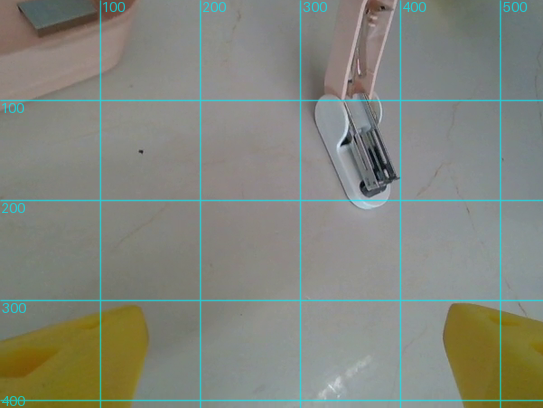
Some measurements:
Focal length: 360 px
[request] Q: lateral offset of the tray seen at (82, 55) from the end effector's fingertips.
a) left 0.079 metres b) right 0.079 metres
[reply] a
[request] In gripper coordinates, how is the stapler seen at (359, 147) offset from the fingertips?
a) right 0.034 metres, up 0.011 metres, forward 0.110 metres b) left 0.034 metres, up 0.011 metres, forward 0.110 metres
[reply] a
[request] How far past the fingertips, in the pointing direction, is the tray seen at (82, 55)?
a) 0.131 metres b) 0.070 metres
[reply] b
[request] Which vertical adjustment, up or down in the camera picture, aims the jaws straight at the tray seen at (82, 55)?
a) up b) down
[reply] a
